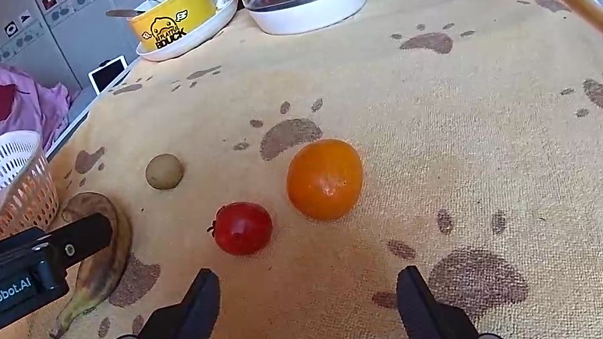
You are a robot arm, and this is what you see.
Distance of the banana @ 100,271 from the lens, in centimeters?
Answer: 18.4 centimeters
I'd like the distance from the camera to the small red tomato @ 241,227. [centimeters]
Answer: 17.3 centimeters
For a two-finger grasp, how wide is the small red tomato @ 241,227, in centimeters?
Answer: 3.0 centimeters
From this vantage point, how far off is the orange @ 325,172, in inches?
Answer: 6.6 inches
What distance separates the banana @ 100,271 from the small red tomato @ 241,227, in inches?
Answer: 3.9 inches
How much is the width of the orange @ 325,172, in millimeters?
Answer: 37 millimeters
